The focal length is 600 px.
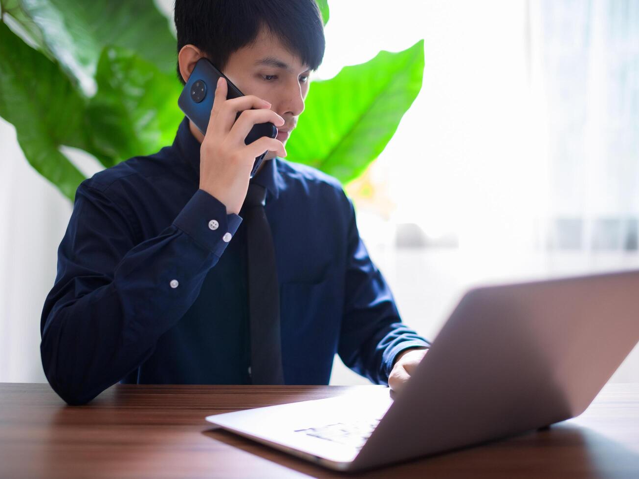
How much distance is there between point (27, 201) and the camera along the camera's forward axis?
1.70m

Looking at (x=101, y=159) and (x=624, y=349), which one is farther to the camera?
(x=101, y=159)

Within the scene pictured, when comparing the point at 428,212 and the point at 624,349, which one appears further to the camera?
the point at 428,212

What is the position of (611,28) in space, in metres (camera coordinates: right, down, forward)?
(0.93, -0.67, 1.89)

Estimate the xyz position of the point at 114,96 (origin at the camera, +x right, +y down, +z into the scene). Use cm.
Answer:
(-52, -36, 153)

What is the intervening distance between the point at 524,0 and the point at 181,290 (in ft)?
5.44

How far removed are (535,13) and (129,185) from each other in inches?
58.6

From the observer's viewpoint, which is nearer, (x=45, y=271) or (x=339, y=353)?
(x=339, y=353)

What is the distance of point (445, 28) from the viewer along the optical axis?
6.37ft

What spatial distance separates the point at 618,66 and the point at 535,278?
1805 millimetres

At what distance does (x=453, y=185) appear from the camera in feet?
6.46

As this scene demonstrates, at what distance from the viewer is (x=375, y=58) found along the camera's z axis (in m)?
1.51

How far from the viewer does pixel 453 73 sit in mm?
1954

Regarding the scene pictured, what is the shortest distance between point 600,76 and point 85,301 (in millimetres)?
1748

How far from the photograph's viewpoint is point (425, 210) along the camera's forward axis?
2.00 meters

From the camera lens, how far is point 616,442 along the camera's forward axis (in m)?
0.53

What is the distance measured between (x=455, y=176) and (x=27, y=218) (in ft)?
4.24

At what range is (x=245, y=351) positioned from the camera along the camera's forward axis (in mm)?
1023

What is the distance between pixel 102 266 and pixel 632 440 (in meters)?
0.68

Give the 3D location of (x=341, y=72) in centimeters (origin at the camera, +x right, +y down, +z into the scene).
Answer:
(5, -42, 152)

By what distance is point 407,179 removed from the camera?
78.0 inches

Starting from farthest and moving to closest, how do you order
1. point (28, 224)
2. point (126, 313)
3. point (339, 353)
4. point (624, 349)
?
point (28, 224) → point (339, 353) → point (126, 313) → point (624, 349)

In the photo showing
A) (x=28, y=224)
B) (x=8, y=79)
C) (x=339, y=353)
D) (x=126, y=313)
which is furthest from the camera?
(x=28, y=224)
